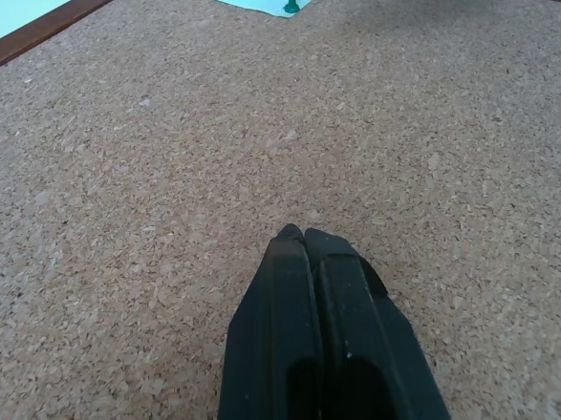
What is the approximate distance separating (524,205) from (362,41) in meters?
0.102

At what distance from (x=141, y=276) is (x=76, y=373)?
27 millimetres

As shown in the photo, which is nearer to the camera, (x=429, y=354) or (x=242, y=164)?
(x=429, y=354)

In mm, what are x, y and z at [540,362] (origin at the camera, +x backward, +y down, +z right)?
(-88, 35, 60)

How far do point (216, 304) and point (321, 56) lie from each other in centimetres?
12.0

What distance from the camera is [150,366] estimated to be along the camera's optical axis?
3.44 inches

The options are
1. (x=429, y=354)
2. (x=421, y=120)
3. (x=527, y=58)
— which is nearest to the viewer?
(x=429, y=354)

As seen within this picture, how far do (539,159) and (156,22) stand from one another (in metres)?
0.179

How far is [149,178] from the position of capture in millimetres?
123

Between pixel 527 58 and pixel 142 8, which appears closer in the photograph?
pixel 527 58

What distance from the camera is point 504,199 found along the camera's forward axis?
116 millimetres

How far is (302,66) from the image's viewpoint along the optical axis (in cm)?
16.2

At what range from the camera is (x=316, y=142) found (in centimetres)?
13.3

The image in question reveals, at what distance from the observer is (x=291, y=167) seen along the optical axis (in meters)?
0.126

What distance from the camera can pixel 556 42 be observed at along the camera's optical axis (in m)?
0.169

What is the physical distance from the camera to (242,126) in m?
0.138

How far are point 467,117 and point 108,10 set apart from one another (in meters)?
0.185

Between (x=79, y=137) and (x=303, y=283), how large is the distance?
109mm

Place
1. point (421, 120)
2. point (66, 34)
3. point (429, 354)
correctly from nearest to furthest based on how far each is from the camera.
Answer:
point (429, 354) → point (421, 120) → point (66, 34)

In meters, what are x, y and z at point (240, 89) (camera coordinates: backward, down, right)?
(-0.152, -0.049, -0.016)

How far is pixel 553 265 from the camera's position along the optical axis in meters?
0.103

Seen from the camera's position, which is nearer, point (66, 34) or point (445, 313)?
point (445, 313)

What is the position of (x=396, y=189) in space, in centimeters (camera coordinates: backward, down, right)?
(-11.9, -0.6, 3.6)
